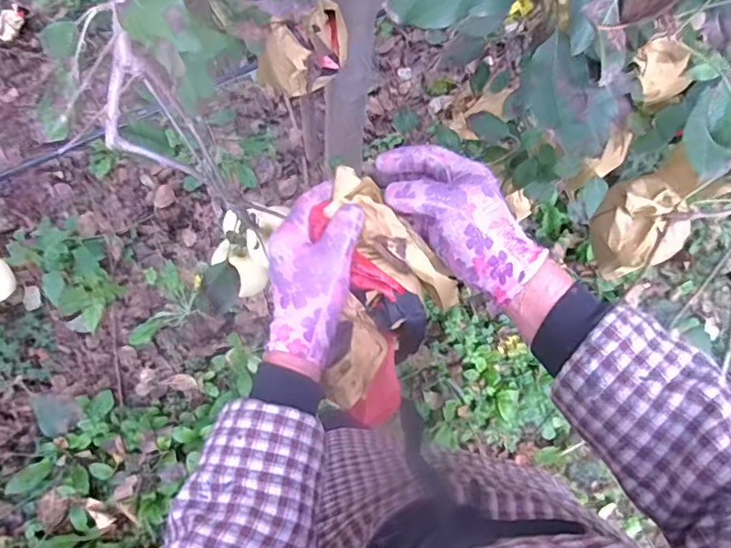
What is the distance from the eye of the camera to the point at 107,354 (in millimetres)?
1334

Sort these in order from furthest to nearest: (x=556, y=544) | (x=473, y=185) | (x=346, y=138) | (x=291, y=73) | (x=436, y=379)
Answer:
(x=436, y=379) → (x=346, y=138) → (x=291, y=73) → (x=473, y=185) → (x=556, y=544)

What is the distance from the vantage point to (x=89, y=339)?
1342 millimetres

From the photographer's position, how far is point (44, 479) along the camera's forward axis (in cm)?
116.7

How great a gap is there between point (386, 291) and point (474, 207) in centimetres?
10.6

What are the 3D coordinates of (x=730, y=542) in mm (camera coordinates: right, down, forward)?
(214, 158, 308)

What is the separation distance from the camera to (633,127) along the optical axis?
57.9 cm

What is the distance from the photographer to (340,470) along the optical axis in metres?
0.685

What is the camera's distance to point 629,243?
522mm

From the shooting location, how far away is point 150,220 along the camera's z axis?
141.2 centimetres

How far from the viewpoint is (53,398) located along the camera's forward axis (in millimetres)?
633

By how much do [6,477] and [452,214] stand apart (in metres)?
1.234

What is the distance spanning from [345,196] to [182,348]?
1.035m

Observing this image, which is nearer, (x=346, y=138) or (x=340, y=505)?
(x=340, y=505)

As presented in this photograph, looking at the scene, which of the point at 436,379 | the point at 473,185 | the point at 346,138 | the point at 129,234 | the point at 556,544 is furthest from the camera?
the point at 129,234

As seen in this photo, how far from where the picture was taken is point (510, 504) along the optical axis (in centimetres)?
41.7

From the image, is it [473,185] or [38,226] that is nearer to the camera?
[473,185]

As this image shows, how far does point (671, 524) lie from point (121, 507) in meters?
1.133

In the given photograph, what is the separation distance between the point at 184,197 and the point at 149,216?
0.104 meters

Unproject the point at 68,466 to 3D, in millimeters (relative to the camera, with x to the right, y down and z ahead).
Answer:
(-675, 437, 1186)

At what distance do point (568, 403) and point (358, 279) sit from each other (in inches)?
7.51

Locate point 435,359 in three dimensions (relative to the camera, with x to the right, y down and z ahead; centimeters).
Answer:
(16.6, 20.1, 124.7)

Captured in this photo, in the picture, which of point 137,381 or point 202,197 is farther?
point 202,197
